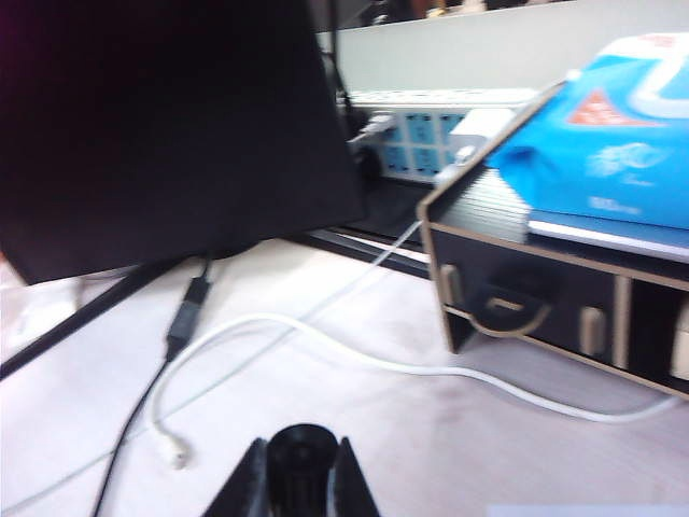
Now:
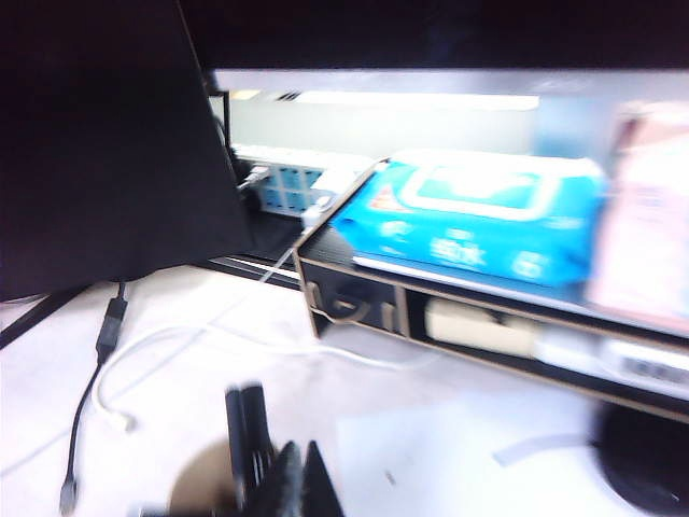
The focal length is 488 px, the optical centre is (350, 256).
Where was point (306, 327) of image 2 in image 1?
[436, 335]
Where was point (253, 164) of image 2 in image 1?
[372, 111]
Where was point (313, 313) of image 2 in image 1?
[449, 315]
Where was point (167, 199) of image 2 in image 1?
[251, 147]
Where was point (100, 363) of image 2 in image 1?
[167, 361]
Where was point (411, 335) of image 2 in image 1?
[635, 368]
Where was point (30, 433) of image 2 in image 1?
[71, 447]
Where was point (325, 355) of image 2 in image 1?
[465, 382]
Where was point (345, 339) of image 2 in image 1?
[499, 360]
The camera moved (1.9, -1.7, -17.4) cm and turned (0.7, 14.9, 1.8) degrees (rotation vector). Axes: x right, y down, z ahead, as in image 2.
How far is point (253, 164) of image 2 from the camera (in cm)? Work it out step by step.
Same point in image 1: (372, 111)
Lens distortion: small
Without the rotation = (372, 111) rotated by (-0.7, -14.9, -1.8) degrees = (239, 116)
Disparity in y = 116 − 164 = -48 px
Pixels from centre = 116 − 256 = -140 px
Depth = (focal length × move down − pixels from centre × move ahead) ÷ disparity = (488 × (-1.7) − (-140) × (-17.4)) ÷ (-48) = (-829.6 − 2436) ÷ (-48) = -3265.6 ÷ (-48) = 68.0 cm
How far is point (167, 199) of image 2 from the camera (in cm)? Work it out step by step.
Same point in image 1: (251, 147)
Lens distortion: small
Without the rotation = (251, 147) rotated by (-0.7, -14.9, -1.8) degrees = (105, 149)
Disparity in x = 105 − 167 = -62 px
Pixels from centre = 105 − 350 = -245 px
Depth = (focal length × move right − pixels from centre × move ahead) ÷ disparity = (488 × 1.9 − (-245) × (-17.4)) ÷ (-62) = (927.2 − 4263) ÷ (-62) = -3335.8 ÷ (-62) = 53.8 cm
